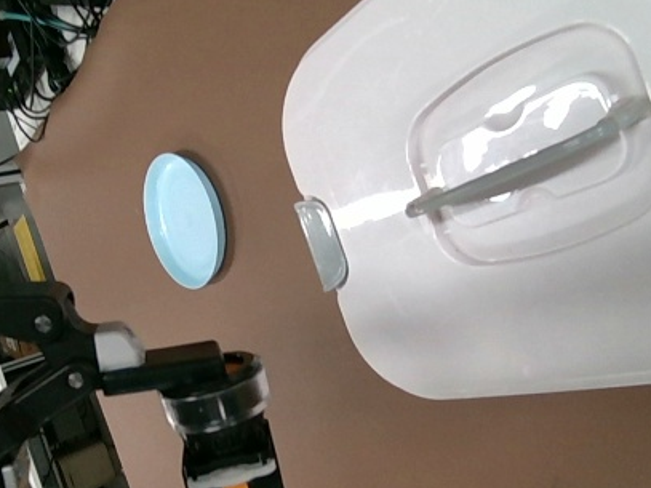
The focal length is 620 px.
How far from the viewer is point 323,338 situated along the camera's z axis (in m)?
0.694

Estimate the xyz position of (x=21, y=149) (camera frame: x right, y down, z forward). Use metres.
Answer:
(-0.649, -0.202, 1.294)

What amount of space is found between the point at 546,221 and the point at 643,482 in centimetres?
27.1

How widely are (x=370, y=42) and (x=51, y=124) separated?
0.941 meters

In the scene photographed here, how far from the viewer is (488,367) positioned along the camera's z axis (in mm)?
355

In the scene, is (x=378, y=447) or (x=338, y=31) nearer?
(x=338, y=31)

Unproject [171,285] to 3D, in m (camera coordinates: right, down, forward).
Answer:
(-0.235, 0.064, 0.933)

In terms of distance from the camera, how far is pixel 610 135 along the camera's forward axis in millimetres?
283

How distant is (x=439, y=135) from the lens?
347 mm

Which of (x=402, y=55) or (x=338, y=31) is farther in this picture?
(x=338, y=31)

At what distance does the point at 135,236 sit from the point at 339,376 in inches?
18.43

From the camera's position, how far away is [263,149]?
0.701m

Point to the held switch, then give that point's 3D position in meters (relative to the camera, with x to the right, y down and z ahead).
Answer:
(237,484), at (-0.032, 0.089, 0.220)

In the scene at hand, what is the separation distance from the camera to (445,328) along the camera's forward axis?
1.212 feet

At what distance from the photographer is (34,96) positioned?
3.744 ft

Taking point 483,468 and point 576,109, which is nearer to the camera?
point 576,109

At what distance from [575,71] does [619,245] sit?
8.1 centimetres

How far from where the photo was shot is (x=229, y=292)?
0.818 meters
